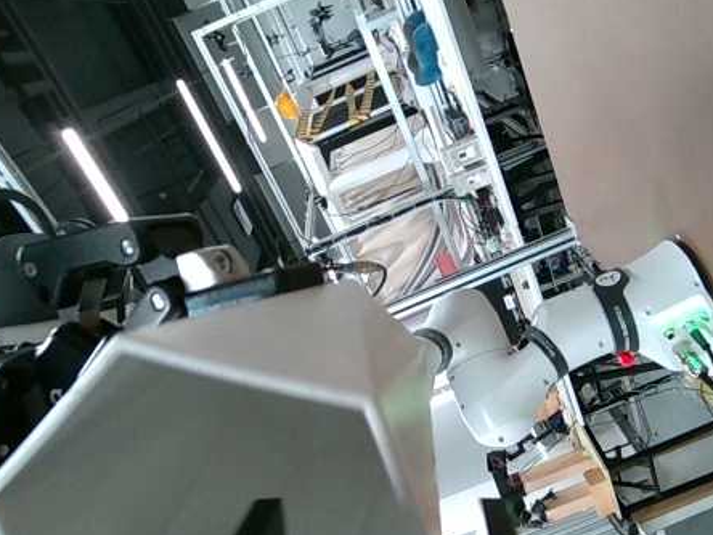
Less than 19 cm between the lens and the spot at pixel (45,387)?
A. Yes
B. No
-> B
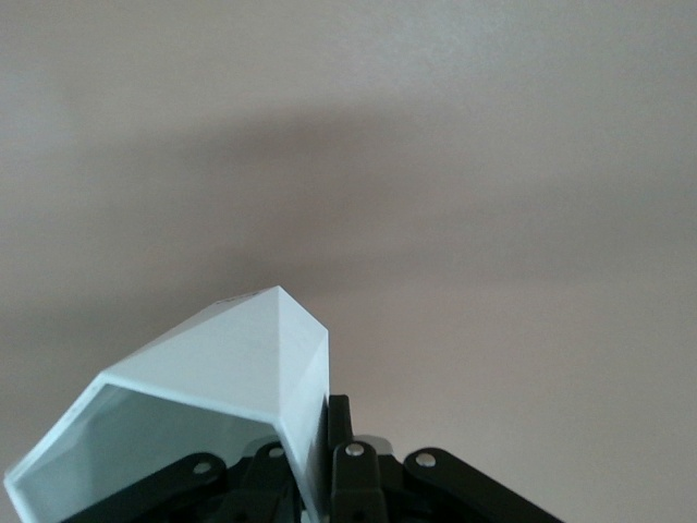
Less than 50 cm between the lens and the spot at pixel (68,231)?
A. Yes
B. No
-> A
